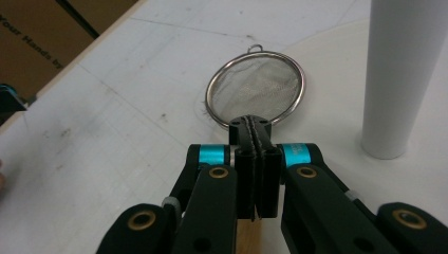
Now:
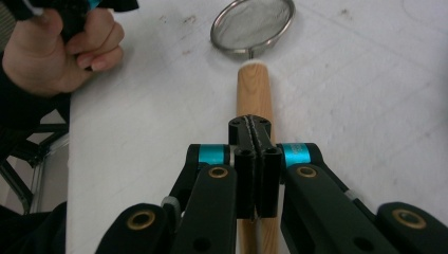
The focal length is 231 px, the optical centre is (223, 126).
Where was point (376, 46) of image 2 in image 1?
[177, 144]
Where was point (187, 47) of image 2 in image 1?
[61, 161]
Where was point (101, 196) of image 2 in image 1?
out of view
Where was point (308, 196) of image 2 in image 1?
on the gripper
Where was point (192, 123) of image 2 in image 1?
[55, 239]
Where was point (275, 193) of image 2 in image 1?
on the gripper
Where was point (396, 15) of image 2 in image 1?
[189, 116]
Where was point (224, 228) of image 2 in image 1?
on the gripper
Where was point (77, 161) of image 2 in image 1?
out of view
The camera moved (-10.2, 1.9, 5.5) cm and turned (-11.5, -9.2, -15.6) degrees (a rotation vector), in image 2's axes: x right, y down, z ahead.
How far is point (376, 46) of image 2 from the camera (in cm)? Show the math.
In image 1: (177, 144)
Lens distortion: small
Without the rotation = (177, 144) rotated by (11.5, 9.2, 15.6) degrees = (217, 90)
Shift in x = 217 - 376 = -159 px
Pixels from centre = 217 - 223 = -6 px
Depth = (focal length × move right - pixels from centre × move ahead) / shift = (231 × (-10.2) - (-6) × 5.5) / (-159) = (-2356.2 - (-33)) / (-159) = -2323.2 / (-159) = 14.6 cm
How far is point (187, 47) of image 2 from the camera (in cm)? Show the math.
In image 1: (61, 161)
Lens distortion: small
Without the rotation = (61, 161) rotated by (11.5, 9.2, 15.6) degrees = (113, 77)
Shift in x = 113 - 187 = -74 px
Pixels from centre = 113 - 223 = -110 px
Depth = (focal length × move right - pixels from centre × move ahead) / shift = (231 × (-10.2) - (-110) × 5.5) / (-74) = (-2356.2 - (-605)) / (-74) = -1751.2 / (-74) = 23.7 cm
